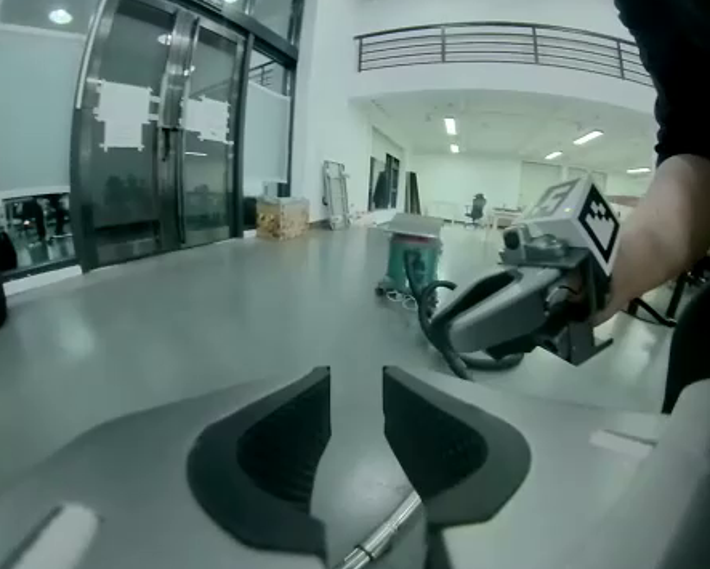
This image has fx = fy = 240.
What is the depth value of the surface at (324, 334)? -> 1.08 meters.
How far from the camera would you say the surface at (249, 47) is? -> 1.83 meters.
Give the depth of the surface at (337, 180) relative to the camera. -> 3.62 meters.
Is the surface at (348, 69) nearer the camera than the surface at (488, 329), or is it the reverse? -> The surface at (488, 329).
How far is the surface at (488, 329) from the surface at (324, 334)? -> 0.97 meters.
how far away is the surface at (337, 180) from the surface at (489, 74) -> 2.88 meters.
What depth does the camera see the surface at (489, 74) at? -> 2.41 meters.
